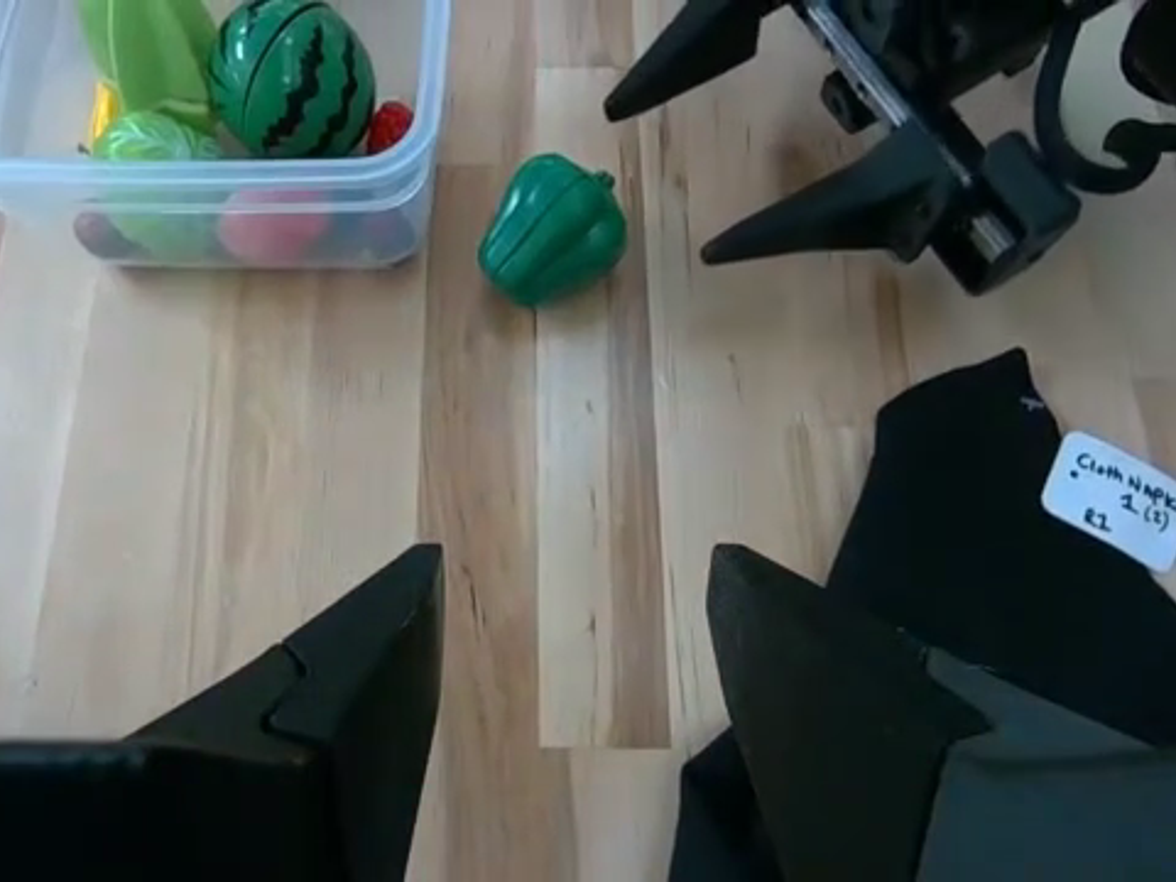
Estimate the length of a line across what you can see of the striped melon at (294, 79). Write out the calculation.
Actual span ≈ 5.9 cm
Opposite edges: (211, 79), (376, 79)
Span in the image = 376 − 211 = 165 px
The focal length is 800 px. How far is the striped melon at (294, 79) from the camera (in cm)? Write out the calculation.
Distance = focal length × actual span / span in the image = 800 × 5.9 / 165 = 28.6 cm
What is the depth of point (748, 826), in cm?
25.0
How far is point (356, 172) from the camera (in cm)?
24.2
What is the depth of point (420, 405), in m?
0.301
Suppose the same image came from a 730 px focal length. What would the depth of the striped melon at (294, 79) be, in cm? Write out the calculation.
Distance = focal length × actual span / span in the image = 730 × 5.9 / 165 = 26.1 cm
